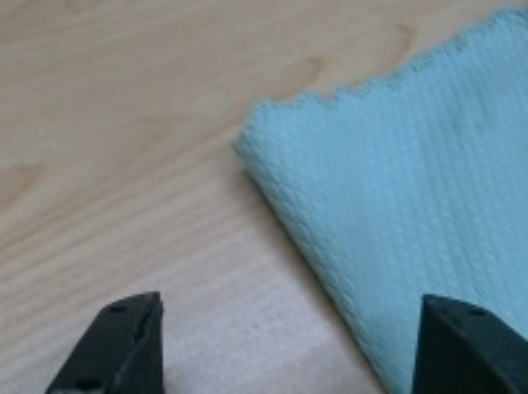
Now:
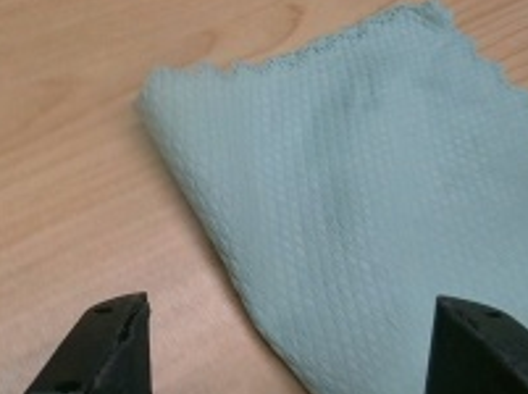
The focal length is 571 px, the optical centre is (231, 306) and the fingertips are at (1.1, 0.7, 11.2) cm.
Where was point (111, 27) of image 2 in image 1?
[211, 59]
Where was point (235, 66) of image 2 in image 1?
[336, 92]
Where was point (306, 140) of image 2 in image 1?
[416, 170]
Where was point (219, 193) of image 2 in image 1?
[327, 233]
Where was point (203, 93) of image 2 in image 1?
[307, 125]
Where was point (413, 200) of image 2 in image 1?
out of view
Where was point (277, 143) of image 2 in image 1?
[385, 176]
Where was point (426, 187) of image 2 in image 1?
out of view
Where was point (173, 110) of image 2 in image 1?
[276, 146]
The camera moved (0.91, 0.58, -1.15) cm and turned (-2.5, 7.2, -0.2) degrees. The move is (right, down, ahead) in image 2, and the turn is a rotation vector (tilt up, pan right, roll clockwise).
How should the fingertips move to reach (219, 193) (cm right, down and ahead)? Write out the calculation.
Match in image 1: (327, 233)
Lens distortion: small
With the camera's turn undone = (327, 233) rotated by (2.5, -7.2, 0.2) degrees = (255, 209)
Parallax in x = 255 - 219 = 36 px
Pixels from centre = 255 - 231 = 24 px
Depth = (focal length * move right - pixels from centre * move ahead) / parallax = (571 * 0.91 - 24 * (-1.15)) / 36 = (519.61 - (-27.6)) / 36 = 547.21 / 36 = 15.2 cm
Right of the camera = (x - centre x) * depth / focal length = (219 - 231) * 15.2 / 571 = -0.3 cm
Down from the camera = (y - centre y) * depth / focal length = (193 - 306) * 15.2 / 571 = -3.0 cm
Offset = (right, down, depth) - fingertips = (-0.3, -3.0, 15.2) - (1.1, 0.7, 11.2) = (-1.4, -3.7, 4.0) cm
Is that point where the fingertips would close? no
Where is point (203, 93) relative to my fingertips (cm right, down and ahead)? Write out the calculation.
Match in image 1: (307, 125)
Lens distortion: small
With the camera's turn undone = (307, 125) rotated by (2.5, -7.2, 0.2) degrees = (236, 99)
Parallax in x = 236 - 203 = 33 px
Pixels from centre = 236 - 231 = 5 px
Depth = (focal length * move right - pixels from centre * move ahead) / parallax = (571 * 0.91 - 5 * (-1.15)) / 33 = (519.61 - (-5.75)) / 33 = 525.36 / 33 = 15.9 cm
Right of the camera = (x - centre x) * depth / focal length = (203 - 231) * 15.9 / 571 = -0.8 cm
Down from the camera = (y - centre y) * depth / focal length = (93 - 306) * 15.9 / 571 = -5.9 cm
Offset = (right, down, depth) - fingertips = (-0.8, -5.9, 15.9) - (1.1, 0.7, 11.2) = (-1.9, -6.6, 4.7) cm
Is that point where the fingertips would close? no
